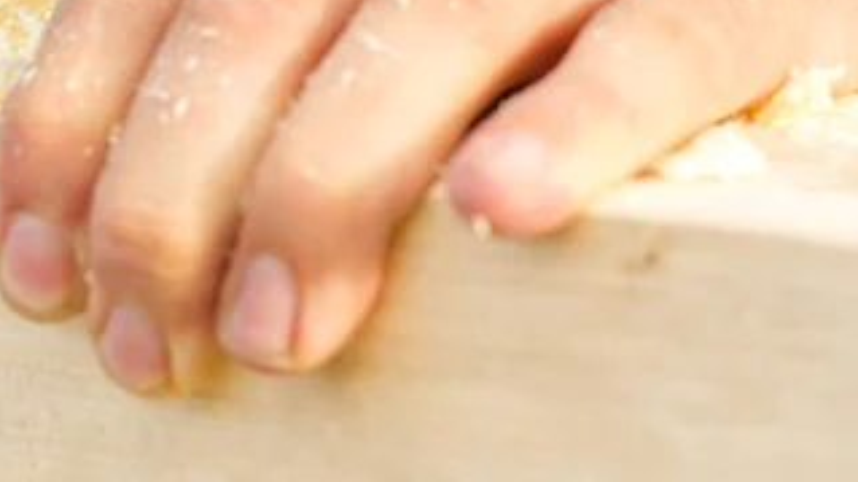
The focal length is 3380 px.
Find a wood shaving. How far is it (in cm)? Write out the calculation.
Location: (714, 157)
Edges: (654, 168), (759, 149)
Apparent size = √((759 - 654)² + (168 - 149)²) = 107 px
True size ≈ 1.4 cm
Depth = focal length × true size / apparent size = 3380 × 1.4 / 107 = 44.2 cm
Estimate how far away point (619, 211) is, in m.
0.414
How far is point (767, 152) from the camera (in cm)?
44.1
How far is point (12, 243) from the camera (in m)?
0.434
